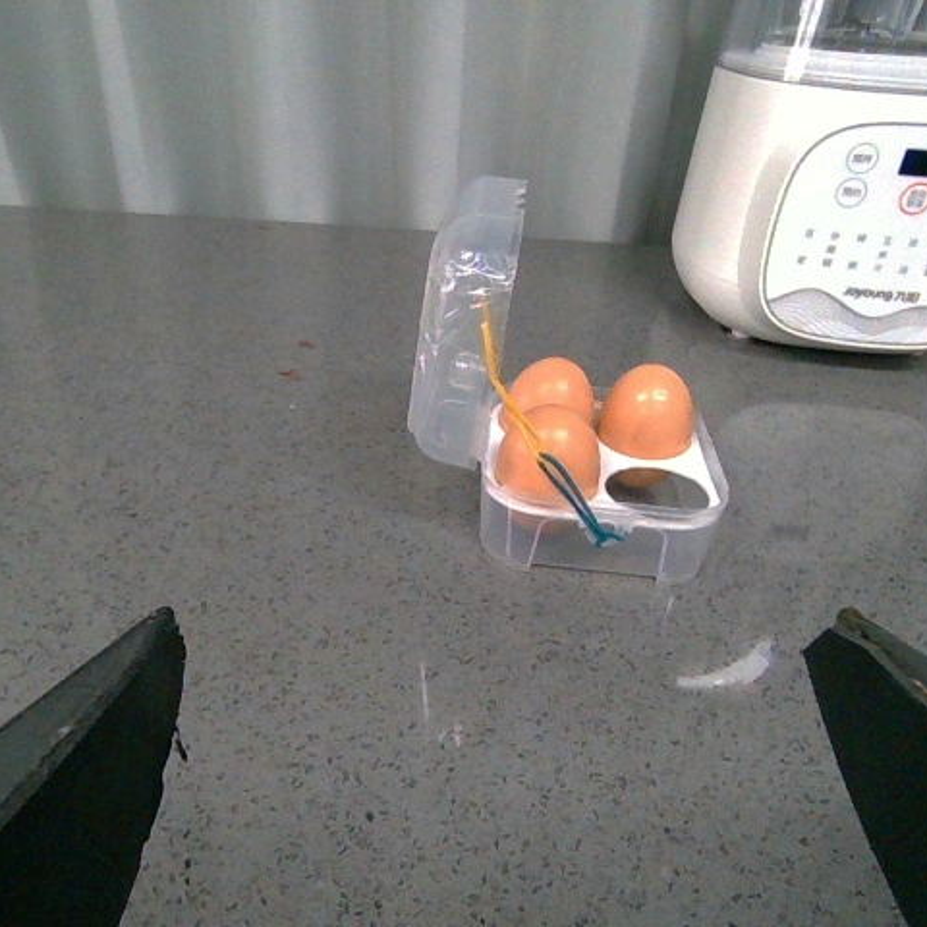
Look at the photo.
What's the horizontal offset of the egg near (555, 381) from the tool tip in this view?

right: 4.9 cm

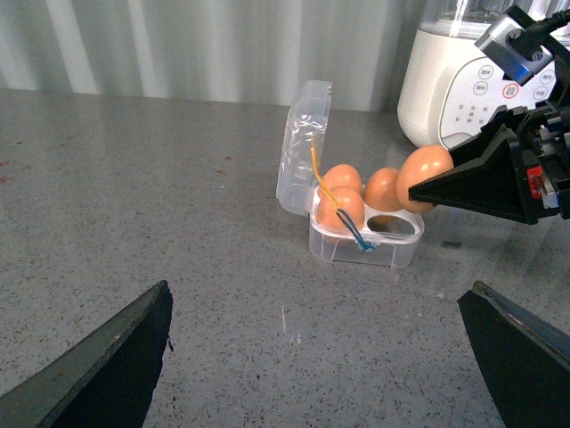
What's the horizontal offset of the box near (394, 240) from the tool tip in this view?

right: 8.6 cm

